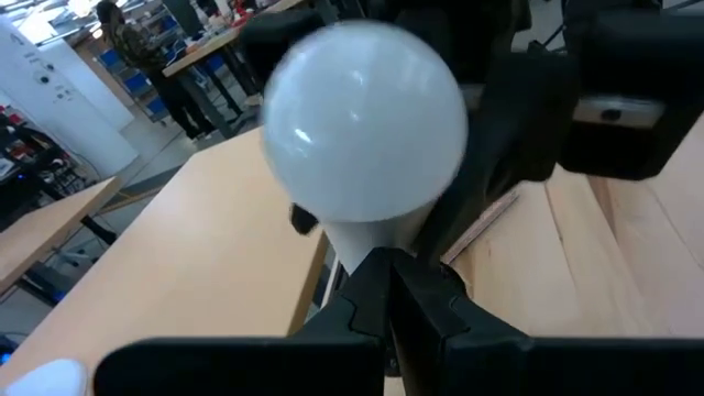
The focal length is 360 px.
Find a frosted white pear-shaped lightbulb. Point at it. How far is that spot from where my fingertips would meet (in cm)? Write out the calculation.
Where the fingertips would meet: pixel (388, 263), depth ≈ 11.0 cm
Frosted white pear-shaped lightbulb: pixel (365, 139), depth ≈ 9.3 cm
Ahead = object depth − fingertip depth = 9.3 − 11.0 = -1.7 cm
Right of the fingertips ≈ -0.7 cm
Down from the fingertips ≈ -3.5 cm
Straight-line distance = √(ahead² + right² + down²) = √((-1.7)² + (-0.7)² + (-3.5)²) = 4.0 cm
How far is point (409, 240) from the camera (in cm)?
11.7
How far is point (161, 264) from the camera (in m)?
0.735
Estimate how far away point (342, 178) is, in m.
0.096
